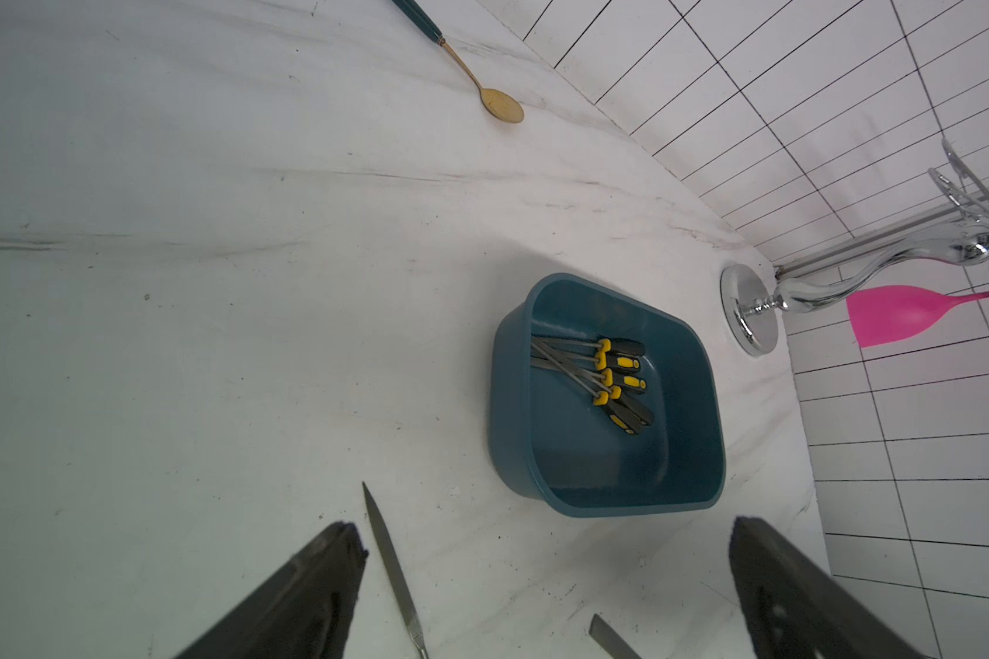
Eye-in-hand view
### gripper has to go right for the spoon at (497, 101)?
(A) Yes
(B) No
B

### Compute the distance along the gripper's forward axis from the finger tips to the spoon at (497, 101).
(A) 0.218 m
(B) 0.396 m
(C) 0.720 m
B

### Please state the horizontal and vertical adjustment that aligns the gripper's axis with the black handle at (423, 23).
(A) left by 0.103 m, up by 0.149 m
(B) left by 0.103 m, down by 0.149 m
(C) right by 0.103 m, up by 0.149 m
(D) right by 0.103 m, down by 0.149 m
A

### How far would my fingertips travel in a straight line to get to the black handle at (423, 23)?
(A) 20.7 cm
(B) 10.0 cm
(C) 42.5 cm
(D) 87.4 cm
C

